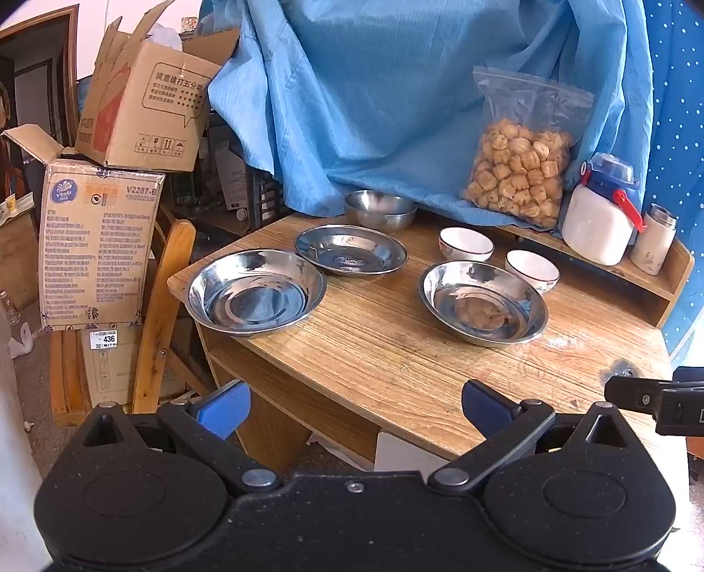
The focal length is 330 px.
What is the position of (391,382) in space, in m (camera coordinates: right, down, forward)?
(0.034, 0.076, 0.301)

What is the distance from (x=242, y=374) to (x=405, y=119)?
1.640ft

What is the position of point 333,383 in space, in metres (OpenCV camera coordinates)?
(-0.020, 0.075, 0.298)

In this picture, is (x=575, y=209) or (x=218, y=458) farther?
(x=575, y=209)

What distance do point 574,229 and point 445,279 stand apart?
22.0cm

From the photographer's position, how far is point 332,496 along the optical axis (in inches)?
2.17

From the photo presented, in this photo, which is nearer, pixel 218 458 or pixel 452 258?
pixel 218 458

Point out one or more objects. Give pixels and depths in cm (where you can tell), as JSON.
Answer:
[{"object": "steel bowl", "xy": [381, 210]}, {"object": "wooden table", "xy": [396, 352], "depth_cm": 33.2}, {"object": "wooden chair", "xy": [163, 308], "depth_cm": 51.7}]

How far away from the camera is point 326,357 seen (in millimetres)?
323

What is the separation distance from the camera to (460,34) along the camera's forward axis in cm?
35.1

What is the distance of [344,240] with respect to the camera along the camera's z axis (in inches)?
19.70

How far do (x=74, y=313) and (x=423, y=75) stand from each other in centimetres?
69.9

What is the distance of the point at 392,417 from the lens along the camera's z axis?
0.269 m

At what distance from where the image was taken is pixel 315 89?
18.63 inches

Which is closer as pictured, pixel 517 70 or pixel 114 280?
pixel 517 70

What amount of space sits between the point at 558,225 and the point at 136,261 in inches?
27.55

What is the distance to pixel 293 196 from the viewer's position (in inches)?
21.51

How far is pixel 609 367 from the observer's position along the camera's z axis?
1.034 feet
